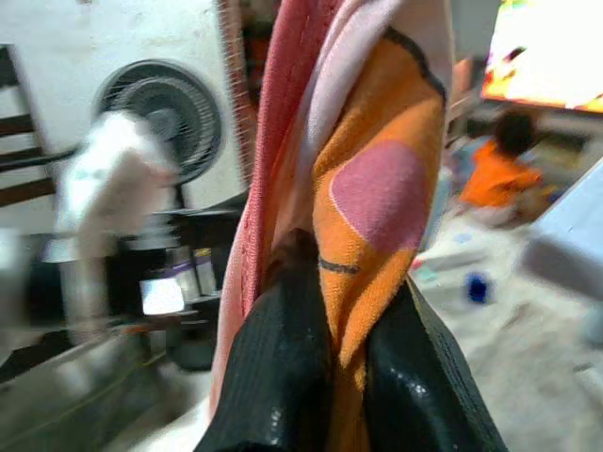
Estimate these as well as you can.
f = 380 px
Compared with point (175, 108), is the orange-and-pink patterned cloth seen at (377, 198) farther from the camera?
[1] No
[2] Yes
1
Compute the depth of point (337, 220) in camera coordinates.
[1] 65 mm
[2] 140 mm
1
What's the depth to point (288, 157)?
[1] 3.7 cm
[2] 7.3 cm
2
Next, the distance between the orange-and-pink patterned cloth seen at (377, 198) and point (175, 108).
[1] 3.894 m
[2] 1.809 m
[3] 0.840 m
3
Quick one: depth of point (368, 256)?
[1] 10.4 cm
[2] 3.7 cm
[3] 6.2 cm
3
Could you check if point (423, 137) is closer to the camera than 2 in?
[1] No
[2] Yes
1
